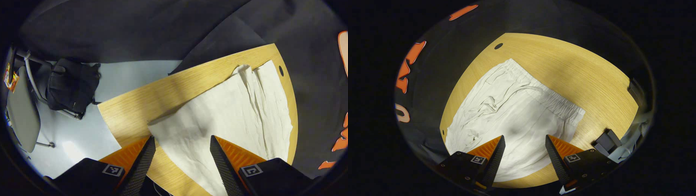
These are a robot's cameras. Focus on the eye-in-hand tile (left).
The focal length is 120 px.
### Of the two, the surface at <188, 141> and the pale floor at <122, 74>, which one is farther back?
It's the pale floor at <122, 74>.

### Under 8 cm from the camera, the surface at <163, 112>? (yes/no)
no

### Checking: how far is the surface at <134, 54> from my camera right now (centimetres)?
68.3 cm, roughly.

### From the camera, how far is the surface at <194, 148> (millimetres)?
About 157 mm.

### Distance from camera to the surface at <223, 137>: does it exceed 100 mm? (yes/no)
yes

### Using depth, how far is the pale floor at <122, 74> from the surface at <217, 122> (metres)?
They're about 0.788 m apart.

